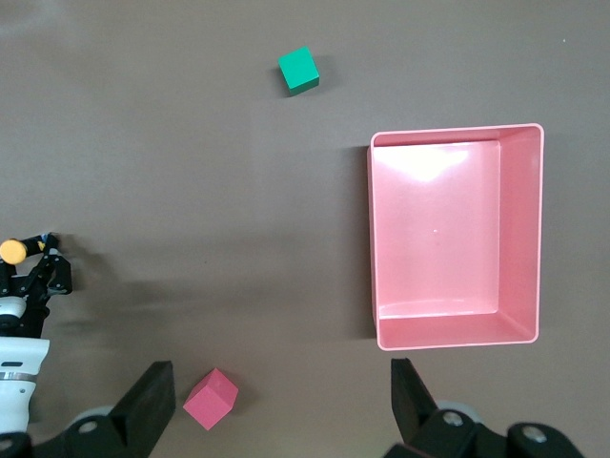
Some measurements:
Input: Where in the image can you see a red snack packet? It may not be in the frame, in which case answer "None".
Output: None
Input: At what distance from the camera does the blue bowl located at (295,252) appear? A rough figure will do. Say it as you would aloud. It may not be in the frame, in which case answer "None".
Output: None
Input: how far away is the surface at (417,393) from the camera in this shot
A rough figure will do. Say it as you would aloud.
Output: twelve centimetres
